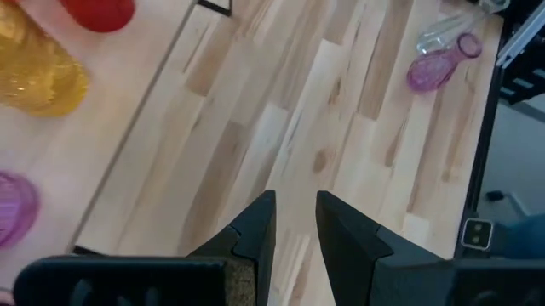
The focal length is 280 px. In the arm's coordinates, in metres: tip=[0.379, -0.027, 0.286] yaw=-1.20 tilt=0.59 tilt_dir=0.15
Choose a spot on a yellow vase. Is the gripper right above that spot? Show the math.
Yellow vase: pixel (44, 81)
Going straight down, the gripper lands at: (252, 215)
Offset right in the image: about -0.166 m
Offset up in the image: about 0.094 m
Image right, in the arm's axes = (cos(yaw), sin(yaw)) = (cos(-1.20), sin(-1.20)) = (0.362, -0.932)
Image up, in the arm's axes = (-sin(yaw), cos(yaw)) = (0.932, 0.362)
Move = offset right * image right + offset up * image up = -0.166 * (0.362, -0.932) + 0.094 * (0.932, 0.362) = (0.028, 0.189) m
Target = tip + move = (0.379, -0.027) + (0.028, 0.189) = (0.407, 0.162) m
Distance to move = sqrt(0.028^2 + 0.189^2) = 0.191 m
Lined up (within 0.02 m)? 0.191 >= 0.02, so no
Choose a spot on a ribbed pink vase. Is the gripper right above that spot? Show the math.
Ribbed pink vase: pixel (20, 202)
Going straight down, the gripper lands at: (252, 215)
Offset right in the image: about -0.189 m
Offset up in the image: about 0.007 m
Image right, in the arm's axes = (cos(yaw), sin(yaw)) = (cos(-1.20), sin(-1.20)) = (0.362, -0.932)
Image up, in the arm's axes = (-sin(yaw), cos(yaw)) = (0.932, 0.362)
Move = offset right * image right + offset up * image up = -0.189 * (0.362, -0.932) + 0.007 * (0.932, 0.362) = (-0.062, 0.179) m
Target = tip + move = (0.379, -0.027) + (-0.062, 0.179) = (0.317, 0.152) m
Distance to move = sqrt((-0.062)^2 + 0.179^2) = 0.189 m
Lined up (within 0.02 m)? 0.189 >= 0.02, so no
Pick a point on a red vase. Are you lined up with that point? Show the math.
Red vase: pixel (103, 15)
Going straight down, the gripper lands at: (252, 215)
Offset right in the image: about -0.145 m
Offset up in the image: about 0.170 m
Image right, in the arm's axes = (cos(yaw), sin(yaw)) = (cos(-1.20), sin(-1.20)) = (0.362, -0.932)
Image up, in the arm's axes = (-sin(yaw), cos(yaw)) = (0.932, 0.362)
Move = offset right * image right + offset up * image up = -0.145 * (0.362, -0.932) + 0.170 * (0.932, 0.362) = (0.106, 0.197) m
Target = tip + move = (0.379, -0.027) + (0.106, 0.197) = (0.485, 0.170) m
Distance to move = sqrt(0.106^2 + 0.197^2) = 0.224 m
Lined up (within 0.02 m)? 0.224 >= 0.02, so no
